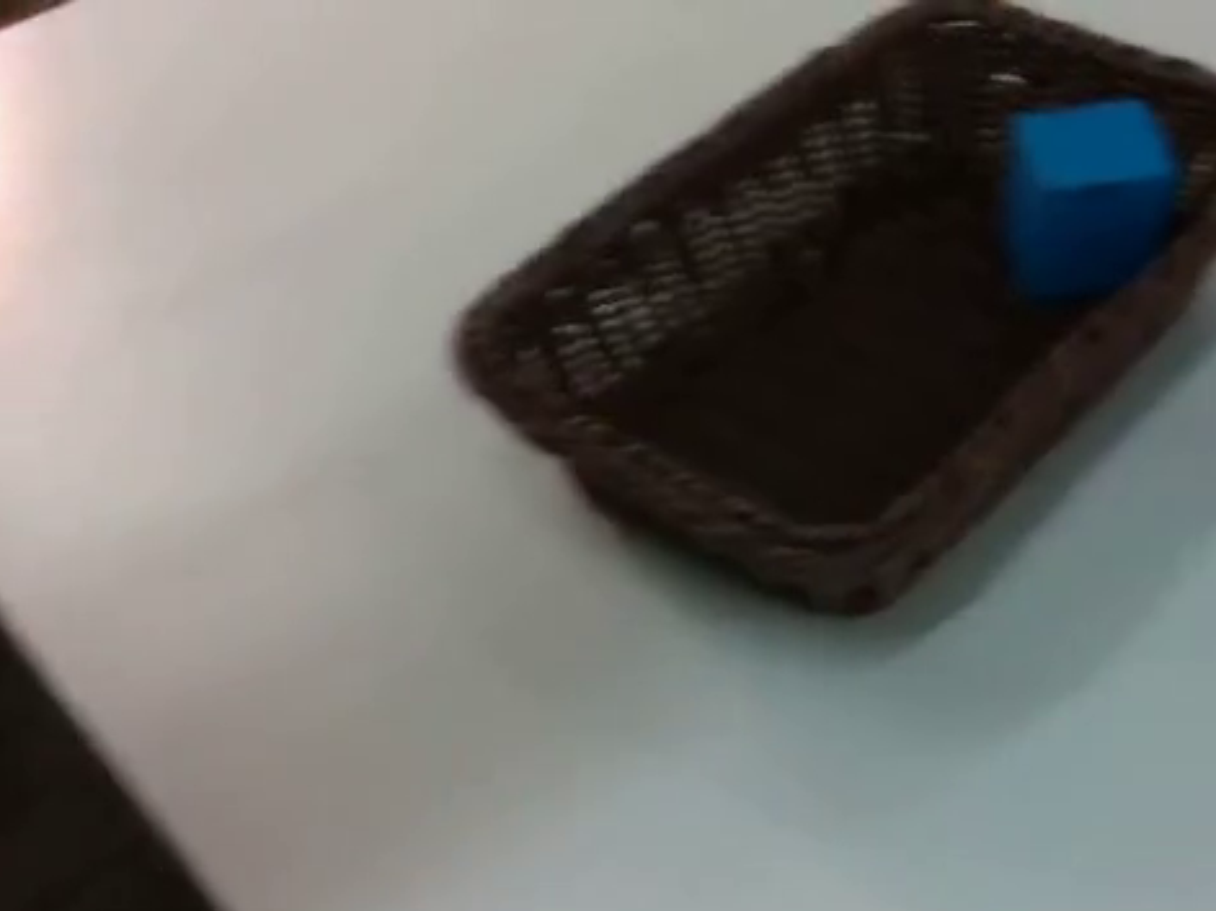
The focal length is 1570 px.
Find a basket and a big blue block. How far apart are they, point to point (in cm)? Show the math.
Basket: pixel (780, 354), depth ≈ 60.3 cm
Big blue block: pixel (1090, 169), depth ≈ 57.0 cm
Difference in the image plane ≈ 12.8 cm
Depth difference = 60.3 - 57.0 = 3.3 cm
Total distance = √(difference in the image plane² + depth difference²) = √(12.8² + 3.3²) = 13.2 cm
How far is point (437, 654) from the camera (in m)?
0.527
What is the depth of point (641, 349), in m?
0.586
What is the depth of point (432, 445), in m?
0.597
